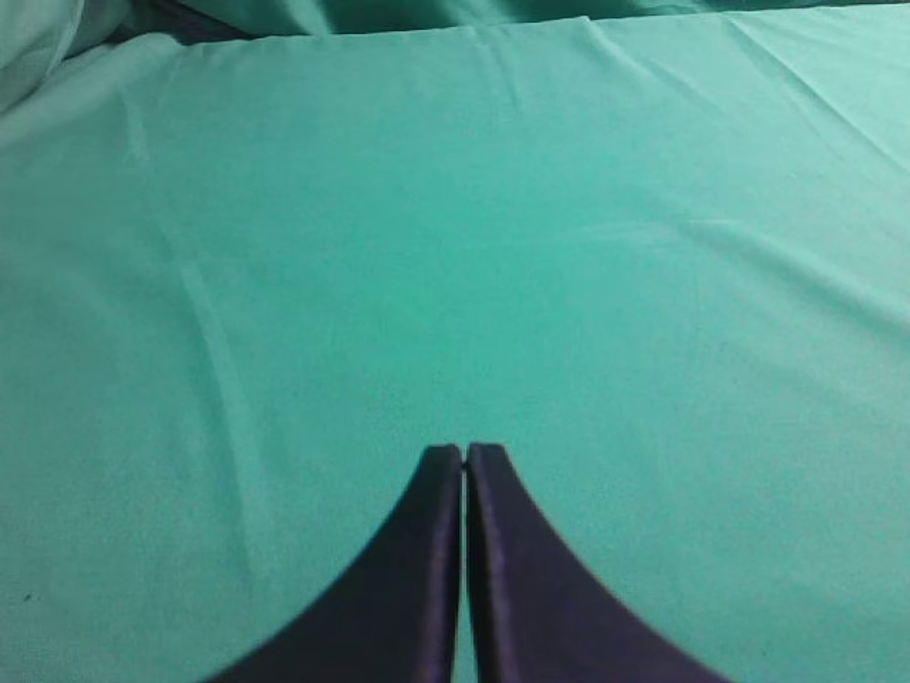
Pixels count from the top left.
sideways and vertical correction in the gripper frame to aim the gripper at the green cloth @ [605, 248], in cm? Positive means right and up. (7.7, -2.7)
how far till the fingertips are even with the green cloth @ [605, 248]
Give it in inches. 10.4
